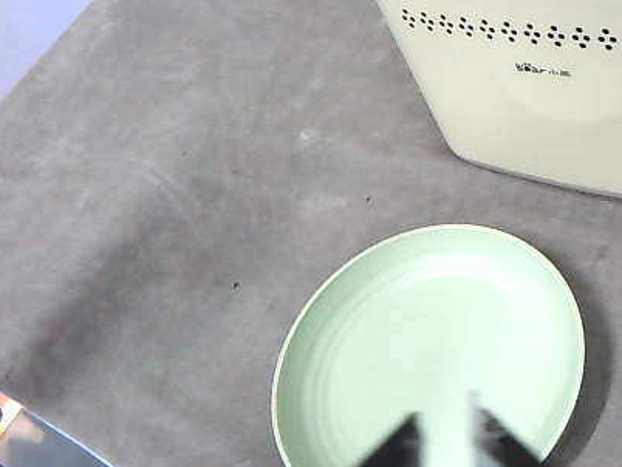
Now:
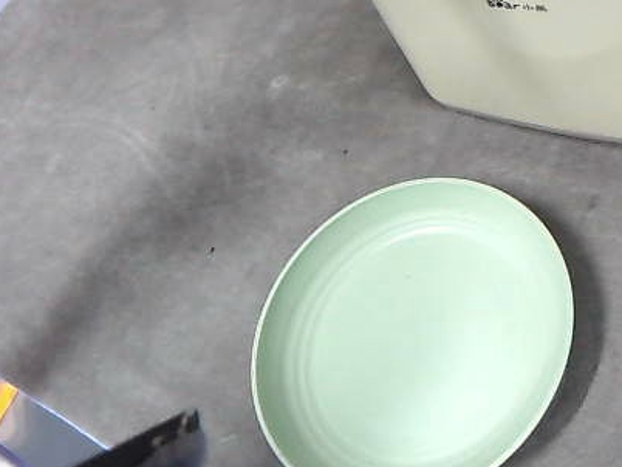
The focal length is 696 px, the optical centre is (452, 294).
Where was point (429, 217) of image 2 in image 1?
[448, 260]
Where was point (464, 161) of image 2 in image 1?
[482, 212]
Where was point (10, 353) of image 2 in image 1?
[27, 378]
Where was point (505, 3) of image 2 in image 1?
[532, 68]
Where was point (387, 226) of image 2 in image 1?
[408, 267]
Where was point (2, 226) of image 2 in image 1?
[27, 257]
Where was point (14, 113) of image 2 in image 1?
[46, 152]
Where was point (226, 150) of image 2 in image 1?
[253, 194]
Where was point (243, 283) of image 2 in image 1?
[264, 317]
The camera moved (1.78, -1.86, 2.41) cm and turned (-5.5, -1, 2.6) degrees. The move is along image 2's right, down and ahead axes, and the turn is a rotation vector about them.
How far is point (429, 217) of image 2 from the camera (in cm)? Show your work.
In image 1: (448, 260)
Lens distortion: small
Without the rotation = (448, 260) rotated by (5.5, 1, -2.6) degrees = (457, 192)
Shift in x = 457 − 429 = 28 px
Pixels from centre = 457 − 452 = 5 px
Depth = (focal length × move right − pixels from centre × move ahead) / shift = (696 × 1.78 − 5 × 2.41) / 28 = (1238.88 − 12.05) / 28 = 1226.83 / 28 = 43.8 cm
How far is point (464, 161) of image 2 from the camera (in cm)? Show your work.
In image 1: (482, 212)
Lens distortion: small
Without the rotation = (482, 212) rotated by (5.5, 1, -2.6) degrees = (489, 142)
Shift in x = 489 − 464 = 25 px
Pixels from centre = 489 − 452 = 37 px
Depth = (focal length × move right − pixels from centre × move ahead) / shift = (696 × 1.78 − 37 × 2.41) / 25 = (1238.88 − 89.17) / 25 = 1149.71 / 25 = 46.0 cm
